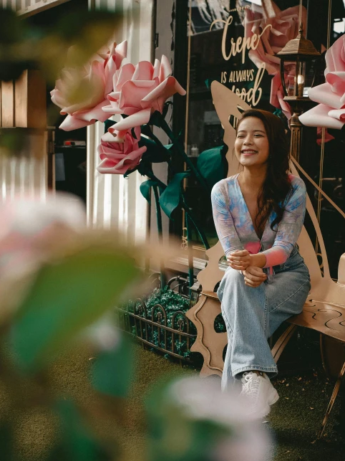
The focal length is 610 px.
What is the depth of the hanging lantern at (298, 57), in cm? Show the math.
Edge pixels: (302, 26), (284, 97)
Actual size ≈ 32.7 cm
Apparent size = √((302 − 284)² + (97 − 26)²) = 73 px
Depth = focal length × actual size / apparent size = 610 × 32.7 / 73 = 273.2 cm
